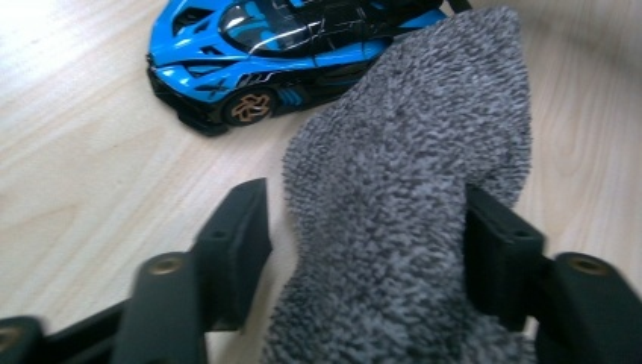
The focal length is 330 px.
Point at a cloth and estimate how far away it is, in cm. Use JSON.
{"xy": [409, 137], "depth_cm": 7.7}
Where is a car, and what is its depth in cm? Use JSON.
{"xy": [258, 38], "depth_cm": 13.6}
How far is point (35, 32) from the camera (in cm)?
14.9
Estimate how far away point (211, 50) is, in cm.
13.3
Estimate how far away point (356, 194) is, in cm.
7.4
